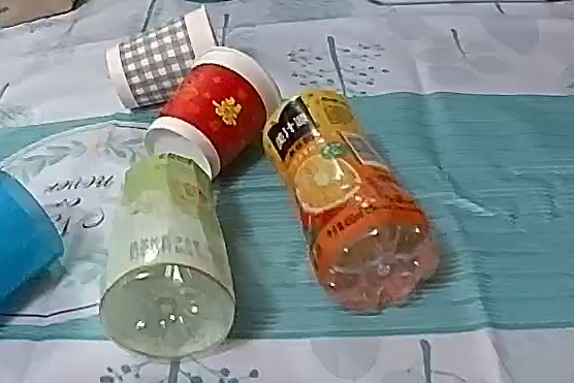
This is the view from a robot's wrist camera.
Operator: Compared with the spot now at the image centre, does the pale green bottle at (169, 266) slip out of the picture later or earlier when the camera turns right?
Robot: earlier
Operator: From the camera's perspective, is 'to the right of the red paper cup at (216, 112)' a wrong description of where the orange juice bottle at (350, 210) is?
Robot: no
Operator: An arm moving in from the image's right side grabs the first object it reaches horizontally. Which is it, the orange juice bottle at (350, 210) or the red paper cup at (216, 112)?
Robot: the orange juice bottle
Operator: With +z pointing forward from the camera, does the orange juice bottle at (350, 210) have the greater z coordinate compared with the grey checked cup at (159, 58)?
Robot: no
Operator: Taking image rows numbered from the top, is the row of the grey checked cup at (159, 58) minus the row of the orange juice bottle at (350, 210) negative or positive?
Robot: negative
